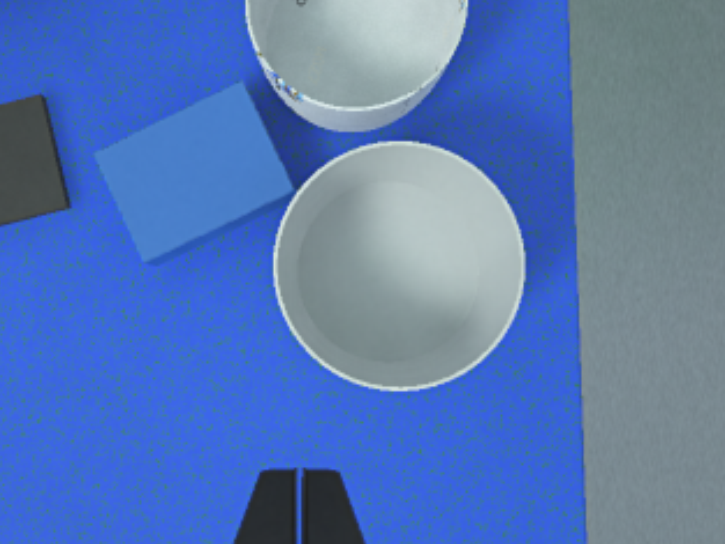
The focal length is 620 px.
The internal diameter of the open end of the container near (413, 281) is 9.5 centimetres.
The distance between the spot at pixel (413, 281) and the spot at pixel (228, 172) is 9.9 centimetres.
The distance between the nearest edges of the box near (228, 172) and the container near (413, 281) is 0.8 centimetres.
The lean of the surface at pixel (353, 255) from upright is 90°.
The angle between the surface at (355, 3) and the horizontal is 0°.
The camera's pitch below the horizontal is 86°.
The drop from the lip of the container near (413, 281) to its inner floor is 4.9 centimetres.
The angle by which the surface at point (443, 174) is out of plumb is 6°.
